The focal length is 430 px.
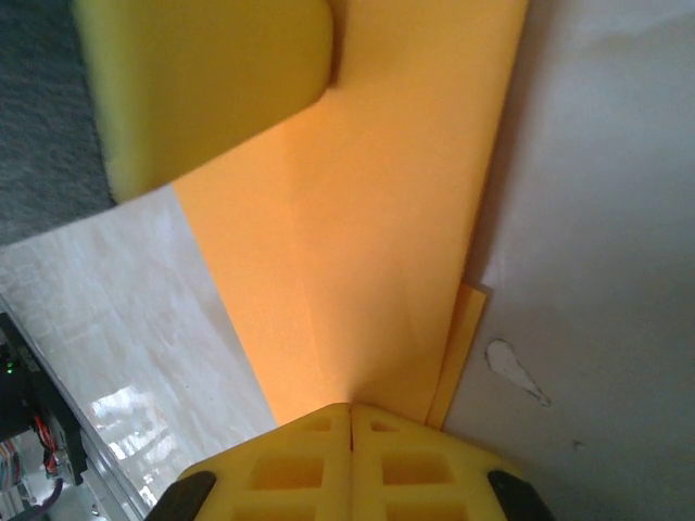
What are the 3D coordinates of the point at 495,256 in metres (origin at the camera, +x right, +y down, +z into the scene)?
(0.022, -0.001, 0.063)

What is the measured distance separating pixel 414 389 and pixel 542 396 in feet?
0.076

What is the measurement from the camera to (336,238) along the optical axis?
0.270ft

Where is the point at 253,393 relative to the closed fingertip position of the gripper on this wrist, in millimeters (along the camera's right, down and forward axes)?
(-28, 2, 29)

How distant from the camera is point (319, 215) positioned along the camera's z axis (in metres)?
0.084

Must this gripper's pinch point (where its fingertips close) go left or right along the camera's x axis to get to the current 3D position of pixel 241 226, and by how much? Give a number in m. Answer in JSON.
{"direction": "left", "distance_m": 0.026}

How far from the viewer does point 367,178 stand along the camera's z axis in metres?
0.073

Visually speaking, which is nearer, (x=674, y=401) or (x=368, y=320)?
(x=674, y=401)

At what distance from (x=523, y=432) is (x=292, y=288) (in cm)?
5.4

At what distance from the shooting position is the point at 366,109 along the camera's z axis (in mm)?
69

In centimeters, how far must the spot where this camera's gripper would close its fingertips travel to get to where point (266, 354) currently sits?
3.0

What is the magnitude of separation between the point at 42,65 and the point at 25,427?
1.408ft

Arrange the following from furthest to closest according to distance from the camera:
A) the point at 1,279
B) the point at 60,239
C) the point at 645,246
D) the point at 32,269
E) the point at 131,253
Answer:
the point at 1,279, the point at 32,269, the point at 60,239, the point at 131,253, the point at 645,246

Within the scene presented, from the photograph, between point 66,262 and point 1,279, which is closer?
point 66,262

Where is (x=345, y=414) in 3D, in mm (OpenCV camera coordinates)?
(0, 29, 84)

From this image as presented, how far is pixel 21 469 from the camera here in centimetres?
72.4

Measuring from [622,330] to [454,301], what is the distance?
0.023m

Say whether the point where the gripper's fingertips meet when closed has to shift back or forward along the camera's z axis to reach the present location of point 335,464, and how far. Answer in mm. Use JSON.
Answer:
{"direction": "back", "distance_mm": 27}

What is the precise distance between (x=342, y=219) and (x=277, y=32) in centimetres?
3.3

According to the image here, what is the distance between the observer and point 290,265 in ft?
0.309

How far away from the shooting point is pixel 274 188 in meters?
0.091

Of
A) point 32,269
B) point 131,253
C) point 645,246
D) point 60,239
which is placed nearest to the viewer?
point 645,246

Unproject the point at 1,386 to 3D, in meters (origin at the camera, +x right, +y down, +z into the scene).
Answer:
(-0.284, 0.100, 0.347)

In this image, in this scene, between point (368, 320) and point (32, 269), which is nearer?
point (368, 320)

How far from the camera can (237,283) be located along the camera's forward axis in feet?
0.367

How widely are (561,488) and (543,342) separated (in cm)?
2.4

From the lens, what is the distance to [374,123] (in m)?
0.069
